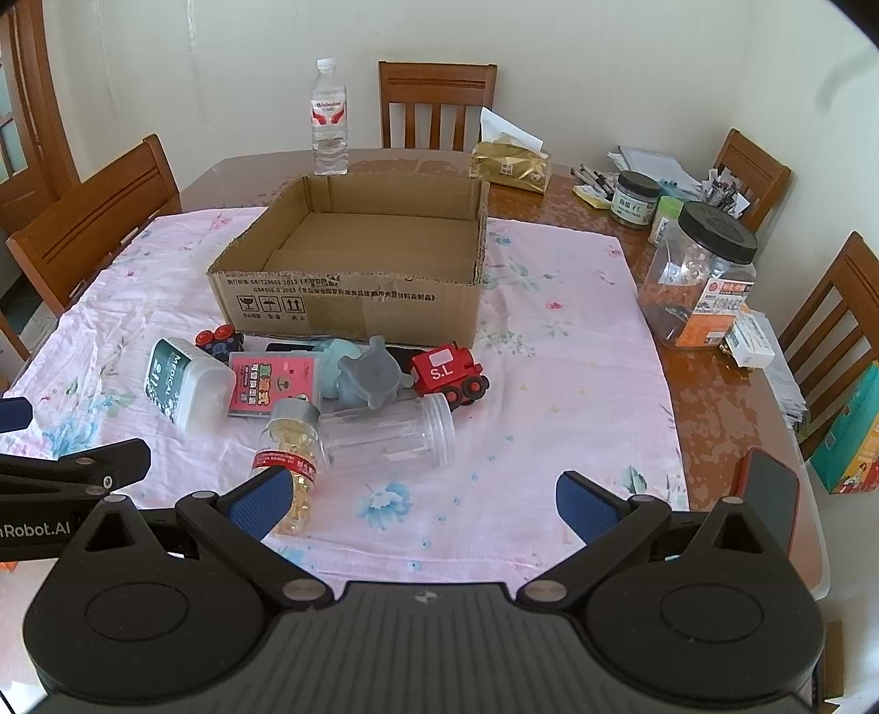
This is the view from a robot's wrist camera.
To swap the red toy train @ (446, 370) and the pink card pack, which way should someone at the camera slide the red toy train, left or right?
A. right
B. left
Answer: B
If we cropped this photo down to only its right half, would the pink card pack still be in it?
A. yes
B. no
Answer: B
